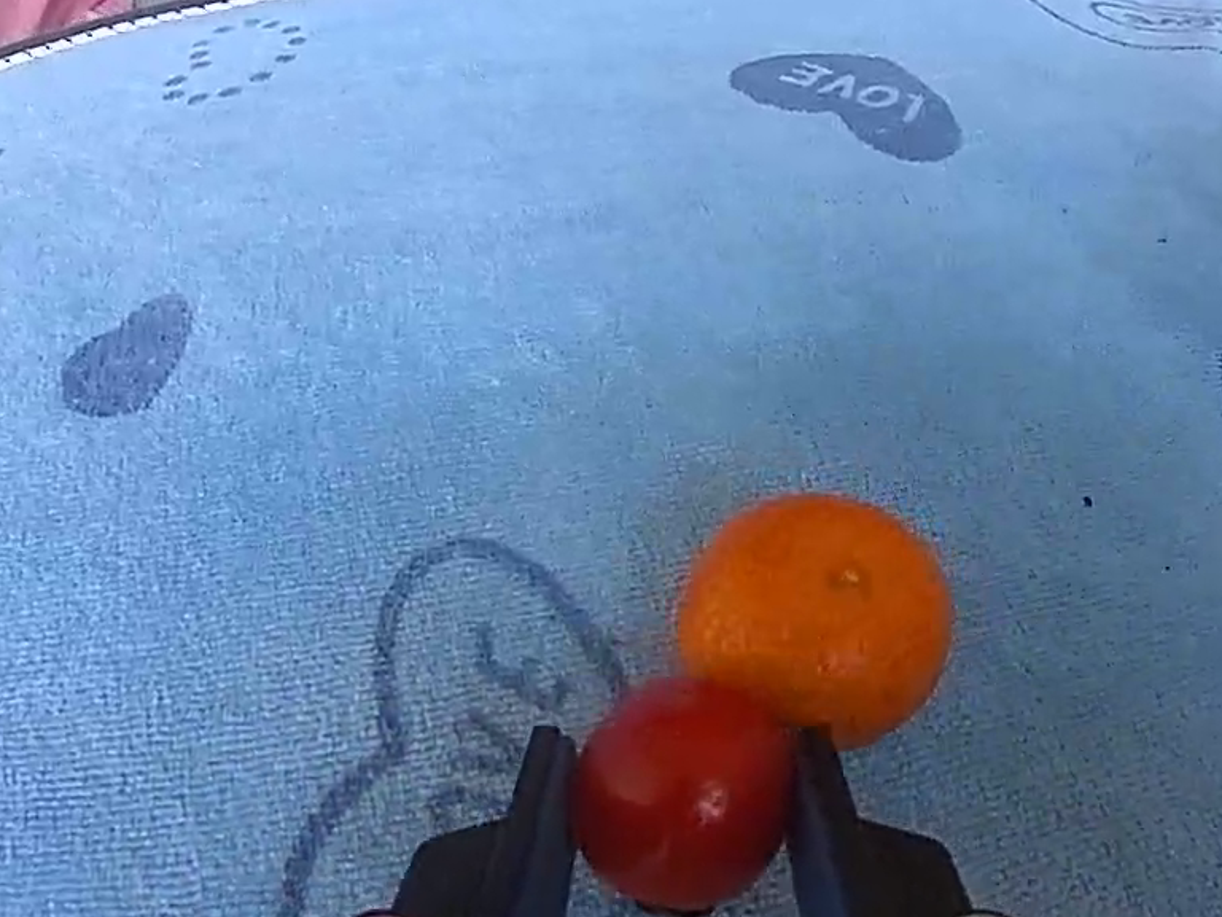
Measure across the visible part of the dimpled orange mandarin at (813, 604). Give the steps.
Real span: about 3.9 cm
Edge pixels: (697, 552), (946, 665)
Span in the image = sqrt((946 - 697)^2 + (665 - 552)^2) = 273 px
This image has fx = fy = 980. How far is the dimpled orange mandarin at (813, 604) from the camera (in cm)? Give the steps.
Distance from the camera = focal length * real span / span in the image = 980 * 3.9 / 273 = 14.0 cm
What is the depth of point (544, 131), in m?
0.255
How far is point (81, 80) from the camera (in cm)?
28.0
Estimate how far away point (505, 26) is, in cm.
30.5
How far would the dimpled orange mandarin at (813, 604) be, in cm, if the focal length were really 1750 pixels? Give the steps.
Distance from the camera = focal length * real span / span in the image = 1750 * 3.9 / 273 = 25.0 cm
